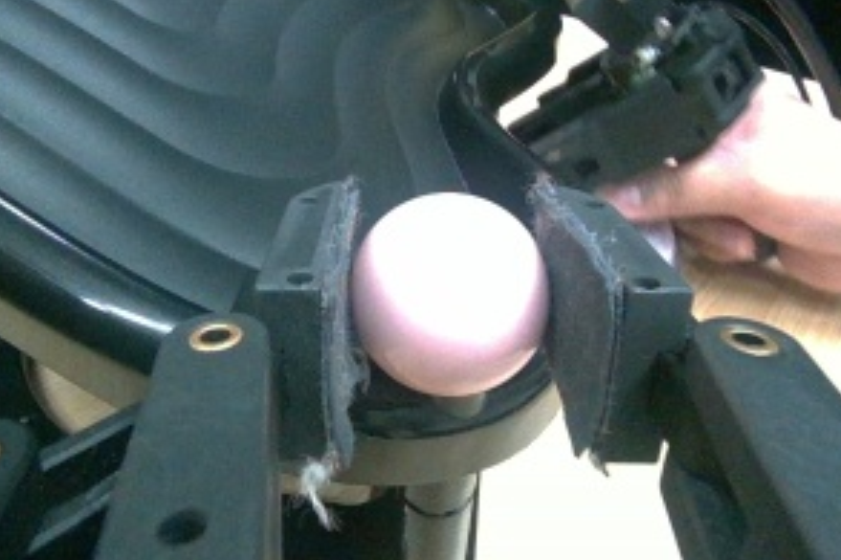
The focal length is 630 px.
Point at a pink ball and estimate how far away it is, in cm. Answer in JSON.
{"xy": [449, 285], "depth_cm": 9.1}
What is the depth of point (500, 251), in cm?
9.5
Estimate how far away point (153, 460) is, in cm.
5.5
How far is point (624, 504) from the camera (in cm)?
20.5
